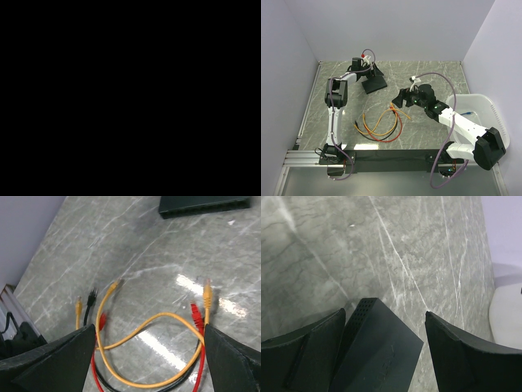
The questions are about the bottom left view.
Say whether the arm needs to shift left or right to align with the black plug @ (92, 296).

Left

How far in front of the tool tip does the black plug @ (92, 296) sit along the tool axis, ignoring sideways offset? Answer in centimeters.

20.7 centimeters

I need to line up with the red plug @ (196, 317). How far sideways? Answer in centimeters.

6.4 centimeters right

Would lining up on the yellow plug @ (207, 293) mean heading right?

Yes

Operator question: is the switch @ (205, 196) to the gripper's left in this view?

No

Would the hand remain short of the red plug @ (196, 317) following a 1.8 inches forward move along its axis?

Yes

